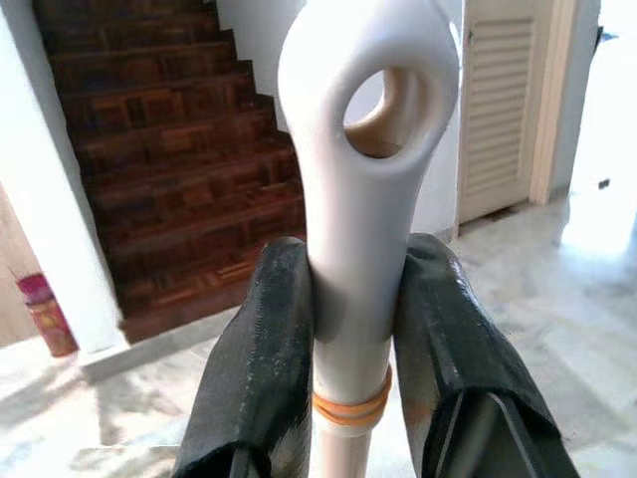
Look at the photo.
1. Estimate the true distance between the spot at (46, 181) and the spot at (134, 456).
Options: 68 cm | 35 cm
68 cm
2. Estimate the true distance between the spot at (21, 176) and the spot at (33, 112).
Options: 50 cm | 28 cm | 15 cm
15 cm
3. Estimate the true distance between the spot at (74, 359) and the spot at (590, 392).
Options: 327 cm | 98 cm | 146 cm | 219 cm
146 cm
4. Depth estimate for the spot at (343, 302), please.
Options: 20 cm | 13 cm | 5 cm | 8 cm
8 cm
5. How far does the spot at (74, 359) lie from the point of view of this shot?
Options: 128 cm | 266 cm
128 cm
